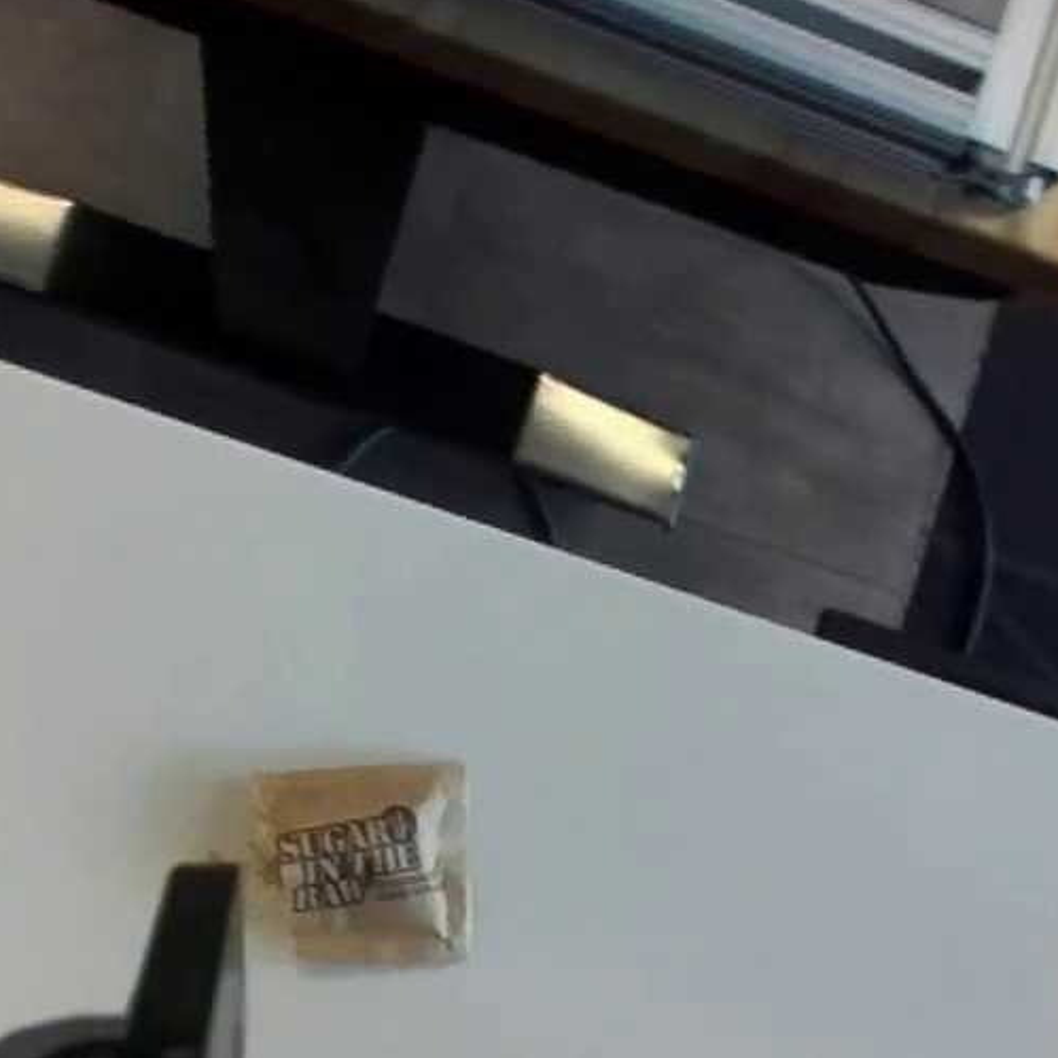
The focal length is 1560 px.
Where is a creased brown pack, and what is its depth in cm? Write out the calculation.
Position in the image: (359, 827)
Endpoints: (255, 865), (465, 865)
Size in pixels = 465 - 255 = 210 px
Physical size ~ 5.2 cm
Depth = focal length * physical size / size in pixels = 1560 * 5.2 / 210 = 38.6 cm
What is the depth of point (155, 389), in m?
1.195
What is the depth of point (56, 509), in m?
0.388
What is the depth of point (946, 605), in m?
1.216
